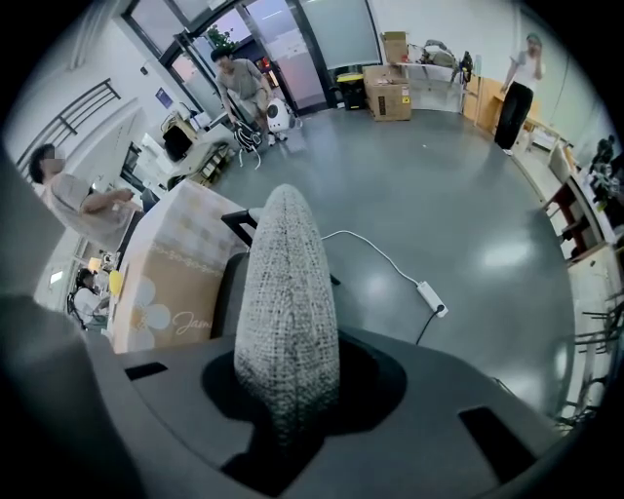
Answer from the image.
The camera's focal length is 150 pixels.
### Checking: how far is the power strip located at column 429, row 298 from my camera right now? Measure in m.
0.594

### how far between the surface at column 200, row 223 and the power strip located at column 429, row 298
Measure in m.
0.988

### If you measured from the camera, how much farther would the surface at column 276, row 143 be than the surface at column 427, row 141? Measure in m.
0.926

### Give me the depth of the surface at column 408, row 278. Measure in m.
0.701

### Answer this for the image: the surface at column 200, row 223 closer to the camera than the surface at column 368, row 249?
Yes

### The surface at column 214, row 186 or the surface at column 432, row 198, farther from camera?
surface at column 214, row 186

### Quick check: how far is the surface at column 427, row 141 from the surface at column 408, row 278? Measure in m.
1.513

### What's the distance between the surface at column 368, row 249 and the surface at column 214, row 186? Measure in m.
2.541

